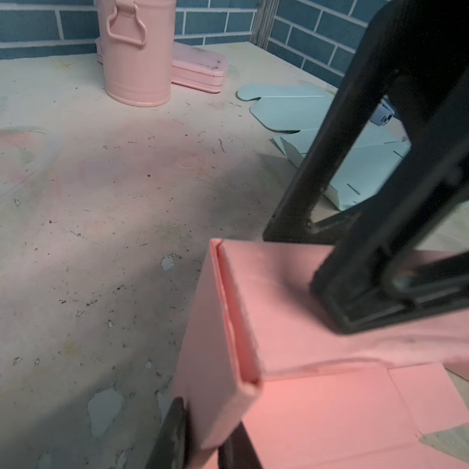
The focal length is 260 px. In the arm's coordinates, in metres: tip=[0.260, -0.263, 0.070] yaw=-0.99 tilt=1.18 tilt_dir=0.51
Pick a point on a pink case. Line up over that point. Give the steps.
Pink case: pixel (198, 65)
Where the gripper would land: (197, 408)
Error right in the picture ≈ 0.007 m
Error up in the picture ≈ 0.444 m
Picture right, in the arm's axes = (cos(yaw), sin(yaw)) = (cos(-0.99), sin(-0.99)) = (0.549, -0.836)
Picture up, in the arm's axes = (-sin(yaw), cos(yaw)) = (0.836, 0.549)
Move = error right × picture right + error up × picture up = 0.007 × (0.549, -0.836) + 0.444 × (0.836, 0.549) = (0.375, 0.238) m
Target = tip + move = (0.260, -0.263) + (0.375, 0.238) = (0.635, -0.025) m
Distance to move = √(0.375² + 0.238²) = 0.444 m
Lined up already (within 0.02 m)? 0.444 ≥ 0.02, so no
